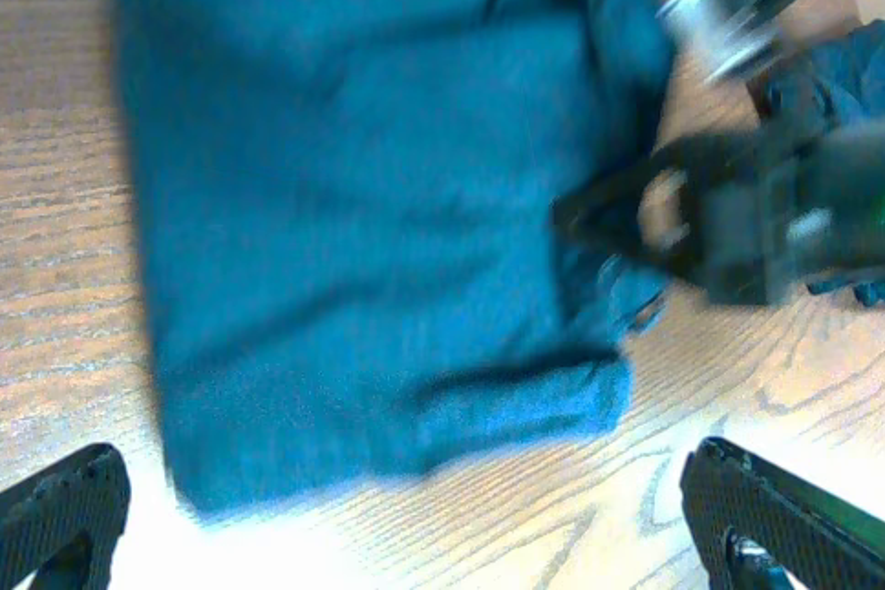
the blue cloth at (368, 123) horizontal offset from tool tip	Left 0.022 metres.
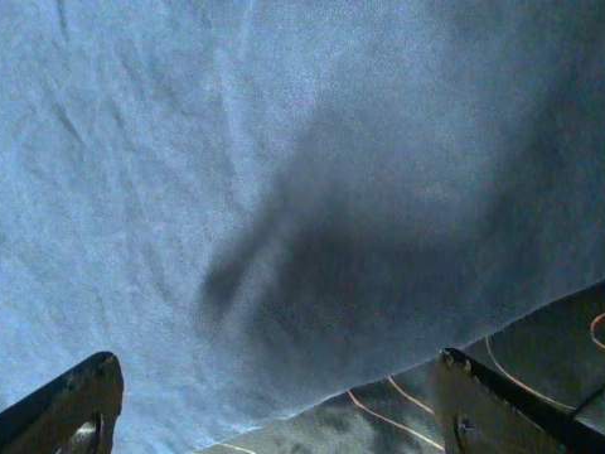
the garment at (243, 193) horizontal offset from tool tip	Left 0.009 metres.
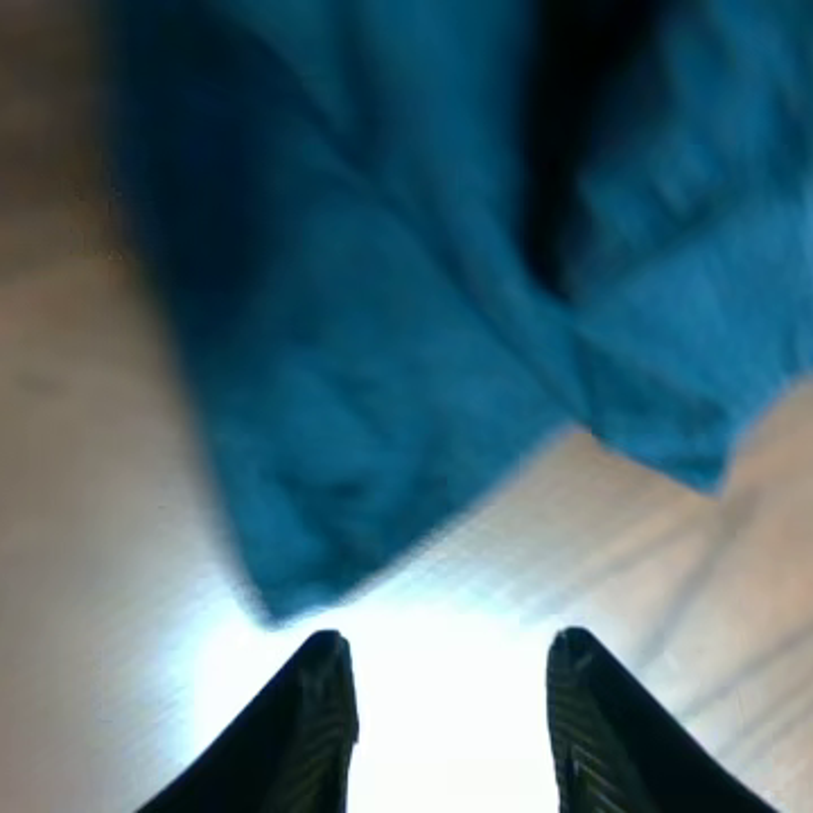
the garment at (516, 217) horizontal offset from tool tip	Right 0.022 metres.
